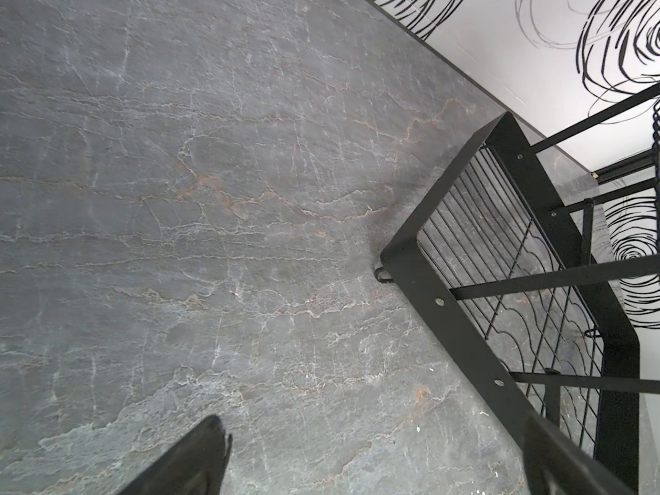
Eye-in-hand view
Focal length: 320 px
Who's farther from the camera here, the spot at 92,272 or the spot at 434,358? Answer in a sentence.
Of the spot at 92,272 and the spot at 434,358, the one farther from the camera is the spot at 434,358.
Which of these two is further from the camera: the spot at 160,398, the spot at 300,291? Answer in a sentence.
Depth comparison of the spot at 160,398 and the spot at 300,291: the farther is the spot at 300,291.
Need depth of the spot at 251,6 from the camera. In millimeters, please. A rough figure will do. Tell me briefly.
The spot at 251,6 is at a depth of 311 millimetres.
By how much does the camera's distance to the spot at 307,445 exceed its distance to the spot at 114,488? In millimeters, please. A rough figure will do. Answer in a sentence.
Behind the spot at 114,488, at a greater camera distance, sits the spot at 307,445, by 50 millimetres.
what's the real distance the spot at 307,445 to the spot at 300,291
In millimeters, please. A rough figure will do. Answer in a sentence.
The straight-line distance between the spot at 307,445 and the spot at 300,291 is 107 millimetres.
